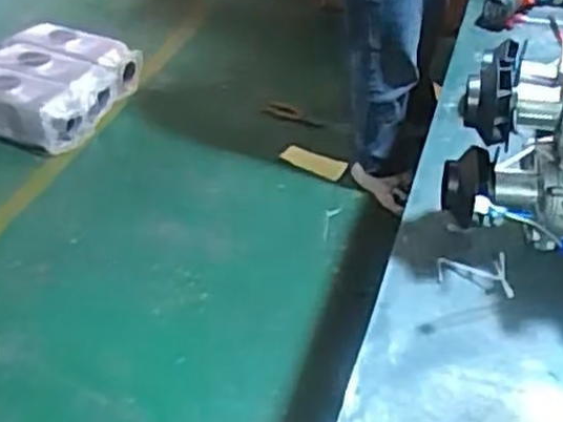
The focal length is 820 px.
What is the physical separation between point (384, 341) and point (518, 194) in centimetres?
26.7

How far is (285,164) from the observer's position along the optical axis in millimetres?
2356

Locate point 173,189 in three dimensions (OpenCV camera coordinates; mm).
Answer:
(-282, -59, 2170)

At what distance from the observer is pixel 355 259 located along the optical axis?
6.625 ft

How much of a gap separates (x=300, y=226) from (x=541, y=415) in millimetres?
1272

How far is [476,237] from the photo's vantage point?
3.530ft

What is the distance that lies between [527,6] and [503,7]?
59 millimetres

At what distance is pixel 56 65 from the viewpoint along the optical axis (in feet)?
7.627

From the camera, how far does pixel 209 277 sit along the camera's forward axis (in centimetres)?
197.1

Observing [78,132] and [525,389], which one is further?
[78,132]

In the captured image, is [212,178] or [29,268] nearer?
[29,268]

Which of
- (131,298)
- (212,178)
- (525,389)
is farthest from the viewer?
(212,178)

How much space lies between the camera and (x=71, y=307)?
74.13 inches

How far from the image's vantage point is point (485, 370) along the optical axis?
91.8 centimetres

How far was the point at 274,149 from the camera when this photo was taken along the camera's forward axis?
99.04 inches

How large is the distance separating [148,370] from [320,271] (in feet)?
1.564

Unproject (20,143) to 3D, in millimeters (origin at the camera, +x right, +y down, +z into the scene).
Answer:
(-712, -189, 2261)

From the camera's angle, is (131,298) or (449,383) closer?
(449,383)

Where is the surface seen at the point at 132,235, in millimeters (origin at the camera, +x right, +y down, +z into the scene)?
(-367, 58, 2055)

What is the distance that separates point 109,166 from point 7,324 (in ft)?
1.936

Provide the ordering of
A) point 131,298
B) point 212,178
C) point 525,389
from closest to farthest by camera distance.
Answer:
point 525,389 → point 131,298 → point 212,178

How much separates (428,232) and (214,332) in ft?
2.953

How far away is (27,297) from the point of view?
188.8 cm
